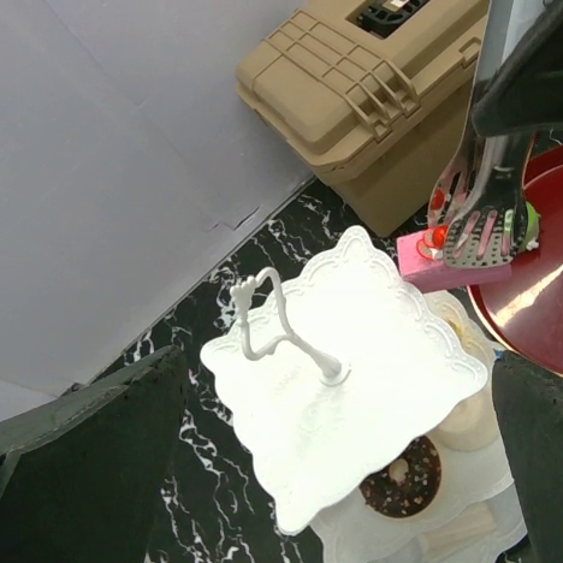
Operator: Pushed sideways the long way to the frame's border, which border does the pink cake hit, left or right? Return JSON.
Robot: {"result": "left"}
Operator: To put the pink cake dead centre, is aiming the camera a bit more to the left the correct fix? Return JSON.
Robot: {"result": "no"}
